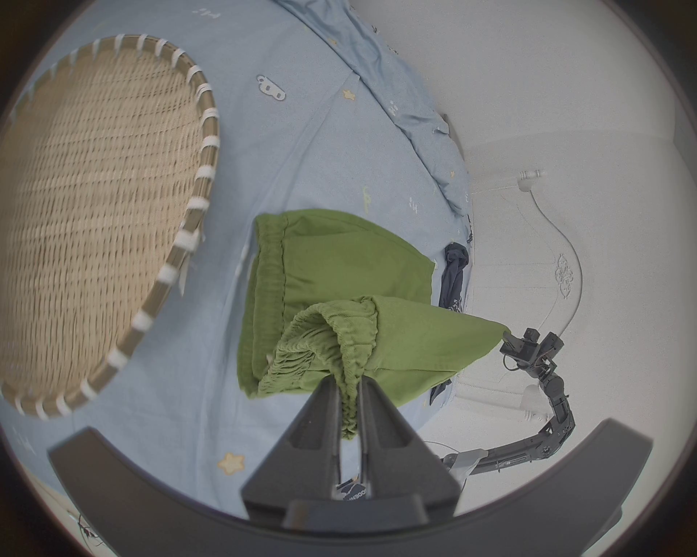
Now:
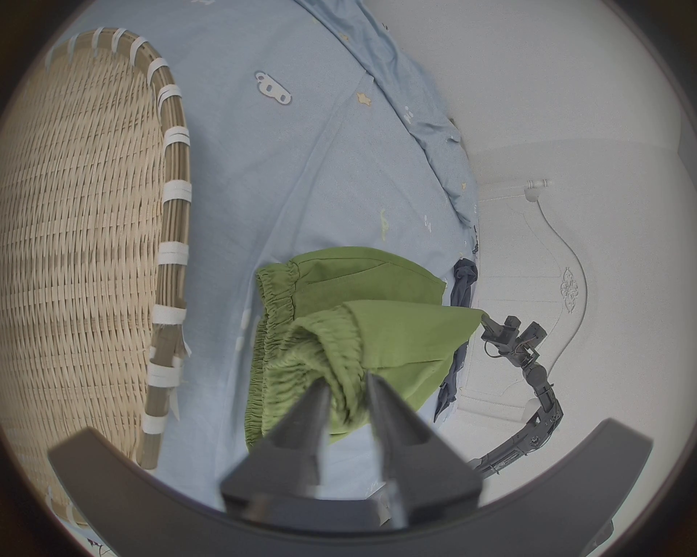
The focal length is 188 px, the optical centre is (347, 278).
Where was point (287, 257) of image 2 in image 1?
[280, 211]
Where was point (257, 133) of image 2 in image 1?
[258, 121]
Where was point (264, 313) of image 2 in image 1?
[258, 250]
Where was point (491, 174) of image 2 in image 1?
[485, 167]
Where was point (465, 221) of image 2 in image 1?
[456, 208]
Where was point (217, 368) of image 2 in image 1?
[217, 291]
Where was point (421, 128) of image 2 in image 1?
[406, 120]
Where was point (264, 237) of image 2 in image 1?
[262, 195]
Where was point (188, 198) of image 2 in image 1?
[218, 146]
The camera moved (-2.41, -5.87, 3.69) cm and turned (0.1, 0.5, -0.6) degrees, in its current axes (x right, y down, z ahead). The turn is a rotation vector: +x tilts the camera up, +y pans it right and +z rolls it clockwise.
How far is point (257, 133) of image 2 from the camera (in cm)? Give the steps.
In image 1: (258, 121)
Lens distortion: too large to triangulate
Depth by eye: about 13.7 cm
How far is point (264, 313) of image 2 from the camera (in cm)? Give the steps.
In image 1: (258, 250)
Lens distortion: small
Corrected for the turn = (258, 250) rotated by (-0.1, -0.5, 0.6) degrees = (256, 249)
Parallax in y = 249 - 313 = -64 px
Pixels from centre = 249 - 278 = -29 px
Depth = (focal length * move down - pixels from centre * move ahead) / parallax = (188 * (-5.87) - (-29) * 3.69) / (-64) = (-1103.56 - (-107.01)) / (-64) = -996.55 / (-64) = 15.6 cm
